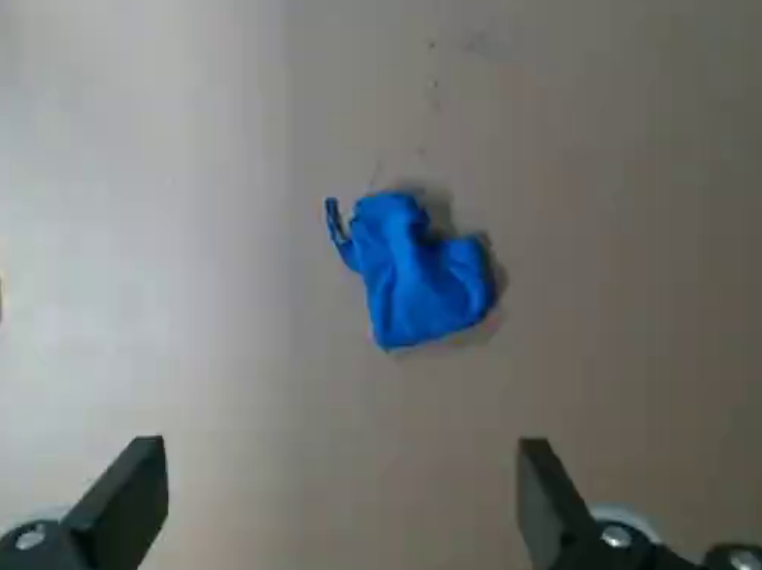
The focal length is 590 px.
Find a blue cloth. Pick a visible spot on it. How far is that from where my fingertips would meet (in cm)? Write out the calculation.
Where the fingertips would meet: at (345, 443), depth: about 15.6 cm
Blue cloth: at (429, 288), depth: about 53.1 cm
Forward = object depth - fingertip depth = 53.1 - 15.6 = 37.5 cm
Right of the fingertips: about 5.4 cm
Down from the fingertips: about -0.8 cm
Total distance = sqrt(forward^2 + right^2 + down^2) = sqrt(37.5^2 + 5.4^2 + (-0.8)^2) = 37.9 cm
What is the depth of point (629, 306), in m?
0.554
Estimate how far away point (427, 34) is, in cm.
53.9
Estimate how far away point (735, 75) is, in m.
0.526
